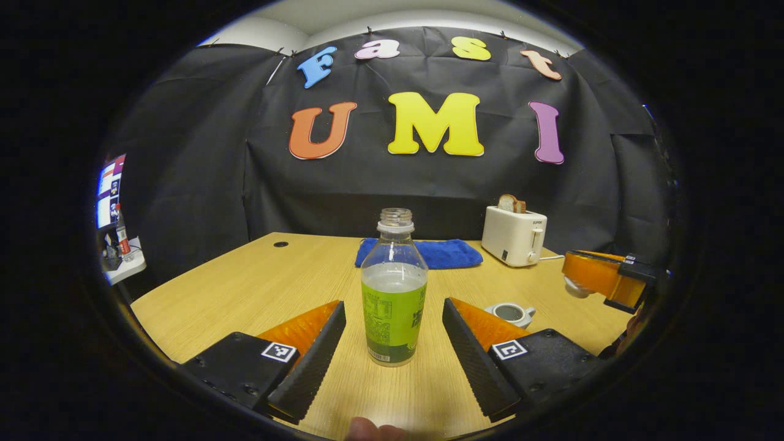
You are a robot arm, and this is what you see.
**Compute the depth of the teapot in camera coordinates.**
7.5 in.

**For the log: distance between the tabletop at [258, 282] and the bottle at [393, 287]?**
13.8 in.

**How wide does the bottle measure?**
2.0 in.

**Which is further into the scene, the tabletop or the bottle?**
The tabletop.

